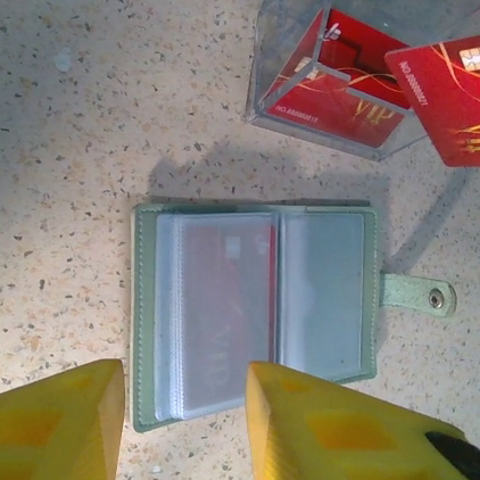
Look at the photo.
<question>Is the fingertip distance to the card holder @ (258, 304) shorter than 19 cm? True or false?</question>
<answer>true</answer>
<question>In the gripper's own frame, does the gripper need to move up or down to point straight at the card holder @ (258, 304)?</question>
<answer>down</answer>
